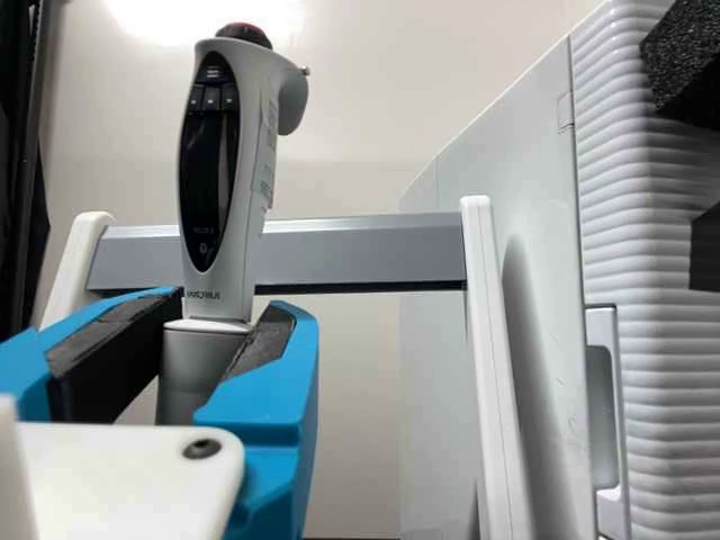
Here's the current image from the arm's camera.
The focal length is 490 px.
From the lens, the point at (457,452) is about 41.5 cm away.
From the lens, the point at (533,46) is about 102.3 cm away.
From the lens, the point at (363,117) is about 104.9 cm away.
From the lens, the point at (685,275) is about 23.0 cm away.
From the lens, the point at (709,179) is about 23.5 cm away.
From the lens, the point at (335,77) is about 106.6 cm away.
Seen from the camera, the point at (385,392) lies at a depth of 92.3 cm.
